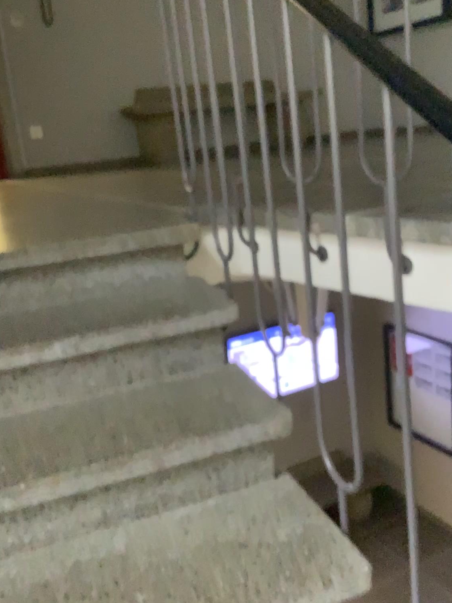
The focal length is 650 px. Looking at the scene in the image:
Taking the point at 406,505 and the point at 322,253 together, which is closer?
the point at 406,505

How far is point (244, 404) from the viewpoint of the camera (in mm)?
1419

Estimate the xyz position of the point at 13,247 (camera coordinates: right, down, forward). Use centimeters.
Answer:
(-59, -15, 181)

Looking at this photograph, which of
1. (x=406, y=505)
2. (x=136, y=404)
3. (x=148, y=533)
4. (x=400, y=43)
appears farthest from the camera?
(x=136, y=404)

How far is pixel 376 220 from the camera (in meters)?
1.75

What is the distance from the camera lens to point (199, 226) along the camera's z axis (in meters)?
1.75

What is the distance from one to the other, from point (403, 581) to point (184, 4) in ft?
4.45

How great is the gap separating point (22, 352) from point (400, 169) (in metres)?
1.33

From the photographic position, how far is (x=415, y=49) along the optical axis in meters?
1.31

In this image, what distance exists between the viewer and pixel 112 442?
129 centimetres

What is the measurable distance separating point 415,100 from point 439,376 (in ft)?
1.23

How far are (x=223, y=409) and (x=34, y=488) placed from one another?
0.41 m

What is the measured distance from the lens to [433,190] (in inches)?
82.3

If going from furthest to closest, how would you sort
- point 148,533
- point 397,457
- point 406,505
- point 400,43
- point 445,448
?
point 400,43 > point 148,533 > point 397,457 > point 406,505 > point 445,448

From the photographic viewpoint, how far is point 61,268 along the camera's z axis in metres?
1.76

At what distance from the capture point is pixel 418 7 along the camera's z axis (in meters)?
1.28

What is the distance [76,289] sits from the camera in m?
1.73

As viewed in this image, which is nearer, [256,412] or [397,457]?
[397,457]

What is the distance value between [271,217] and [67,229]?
693 millimetres

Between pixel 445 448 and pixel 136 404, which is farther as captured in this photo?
pixel 136 404

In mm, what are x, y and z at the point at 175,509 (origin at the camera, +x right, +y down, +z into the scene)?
(-102, 419, 1330)

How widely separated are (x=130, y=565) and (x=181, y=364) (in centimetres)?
52

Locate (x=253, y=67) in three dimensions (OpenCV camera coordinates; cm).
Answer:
(5, -45, 123)
